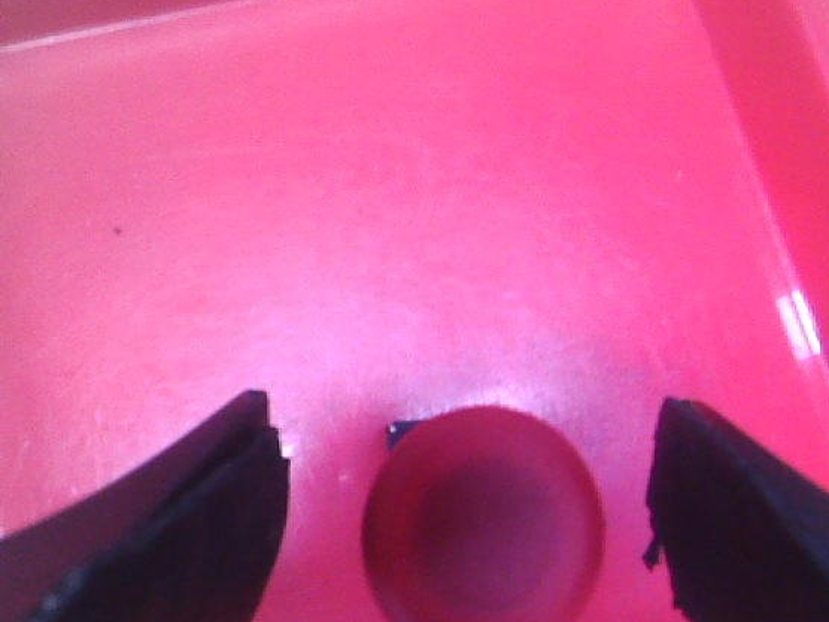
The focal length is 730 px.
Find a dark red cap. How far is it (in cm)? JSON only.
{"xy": [486, 537], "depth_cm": 11.3}
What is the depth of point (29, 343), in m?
0.186
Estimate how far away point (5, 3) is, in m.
0.192
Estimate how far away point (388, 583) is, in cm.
11.3
